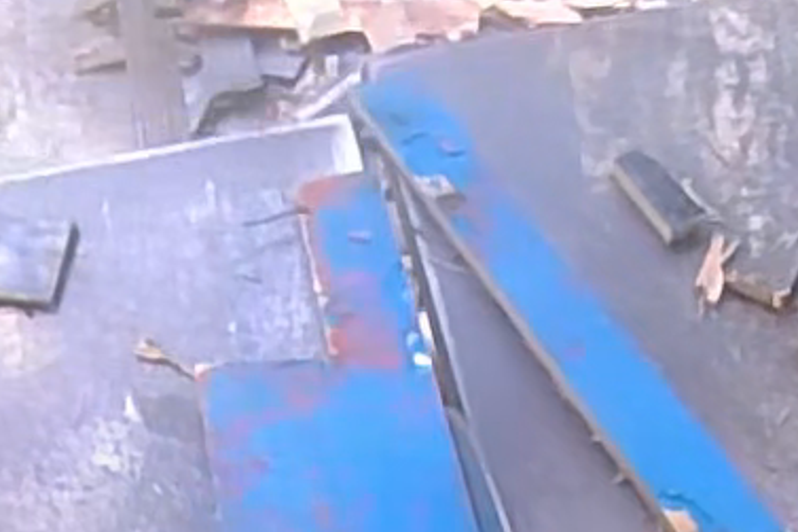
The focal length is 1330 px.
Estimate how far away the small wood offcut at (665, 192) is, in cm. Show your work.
Edge pixels: (625, 151), (694, 236)
Physical size ≈ 6.5 cm
Size in pixels = √((694 - 625)² + (236 - 151)²) = 109 px
Depth = focal length · physical size / size in pixels = 1330 · 6.5 / 109 = 79.3 cm
